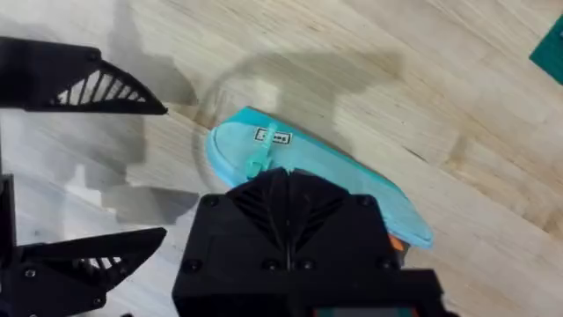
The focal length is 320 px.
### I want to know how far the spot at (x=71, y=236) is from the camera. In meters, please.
0.362 m from the camera.

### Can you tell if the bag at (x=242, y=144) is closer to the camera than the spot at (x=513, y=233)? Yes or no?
Yes.

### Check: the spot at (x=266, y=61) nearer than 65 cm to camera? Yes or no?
Yes.

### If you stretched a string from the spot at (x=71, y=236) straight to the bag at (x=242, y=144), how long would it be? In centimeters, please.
24.0 cm

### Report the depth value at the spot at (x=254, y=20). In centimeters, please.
The camera is 32.5 cm from the spot at (x=254, y=20).

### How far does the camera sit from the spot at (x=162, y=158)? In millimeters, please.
349 mm.

